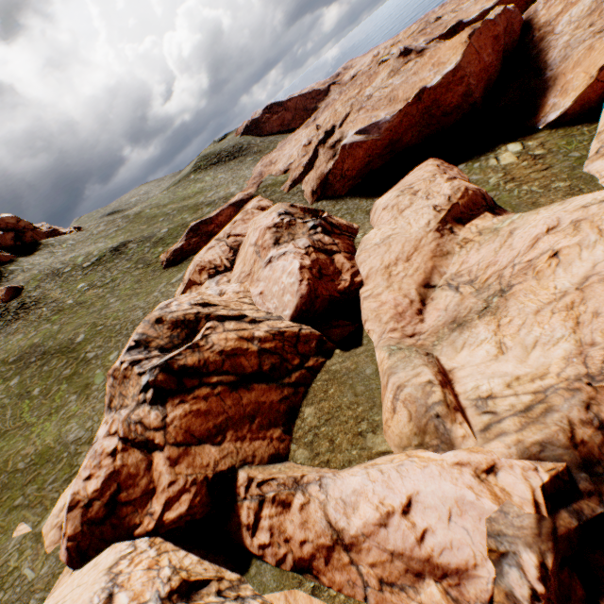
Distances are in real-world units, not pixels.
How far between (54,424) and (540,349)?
3372 centimetres

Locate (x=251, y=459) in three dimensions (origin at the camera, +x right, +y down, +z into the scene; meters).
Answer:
(-2.67, 8.32, 16.00)

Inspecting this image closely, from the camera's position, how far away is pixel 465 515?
11.0 metres

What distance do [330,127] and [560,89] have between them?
2764cm

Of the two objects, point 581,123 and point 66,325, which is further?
point 66,325

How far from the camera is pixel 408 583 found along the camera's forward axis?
11.2m

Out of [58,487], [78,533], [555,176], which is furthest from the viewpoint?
[555,176]

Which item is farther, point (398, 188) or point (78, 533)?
point (398, 188)

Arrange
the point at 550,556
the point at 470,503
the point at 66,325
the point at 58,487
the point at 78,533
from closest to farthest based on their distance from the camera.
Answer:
the point at 550,556 → the point at 470,503 → the point at 78,533 → the point at 58,487 → the point at 66,325

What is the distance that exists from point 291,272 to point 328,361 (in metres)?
7.23

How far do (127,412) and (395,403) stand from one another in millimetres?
14566

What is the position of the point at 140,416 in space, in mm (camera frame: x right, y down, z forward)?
(-8717, 6176, 16266)

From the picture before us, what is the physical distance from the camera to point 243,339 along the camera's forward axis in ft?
65.2

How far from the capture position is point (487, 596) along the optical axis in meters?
9.72

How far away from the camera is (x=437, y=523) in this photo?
37.1 ft

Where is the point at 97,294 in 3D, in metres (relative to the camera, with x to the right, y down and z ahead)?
(-27.49, -0.95, 40.62)

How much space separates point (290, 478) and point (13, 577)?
645 inches

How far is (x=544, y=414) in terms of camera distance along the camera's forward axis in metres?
12.0

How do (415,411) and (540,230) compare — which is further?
(540,230)

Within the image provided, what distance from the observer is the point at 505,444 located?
1191 cm

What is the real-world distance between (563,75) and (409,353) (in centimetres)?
3913

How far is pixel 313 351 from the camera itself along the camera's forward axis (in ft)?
68.0

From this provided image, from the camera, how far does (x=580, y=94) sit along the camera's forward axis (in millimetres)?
30047
